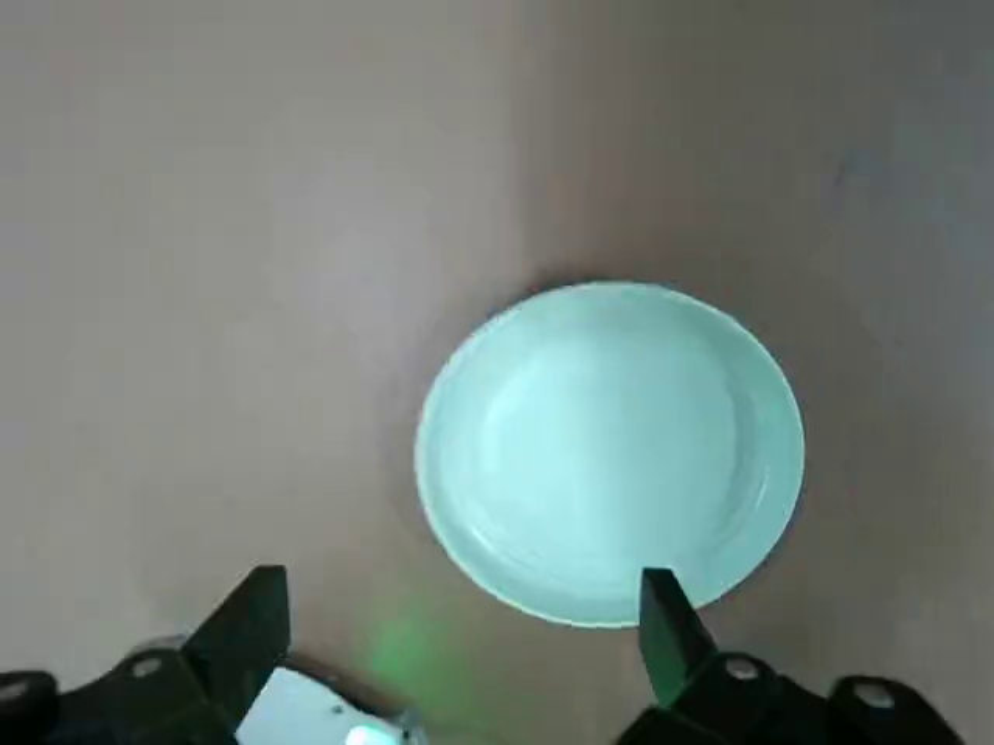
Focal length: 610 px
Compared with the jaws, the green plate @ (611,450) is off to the right.
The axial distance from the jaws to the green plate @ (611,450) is 16.6 cm.
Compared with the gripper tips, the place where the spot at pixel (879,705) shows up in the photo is lower.
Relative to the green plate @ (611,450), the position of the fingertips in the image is lower.
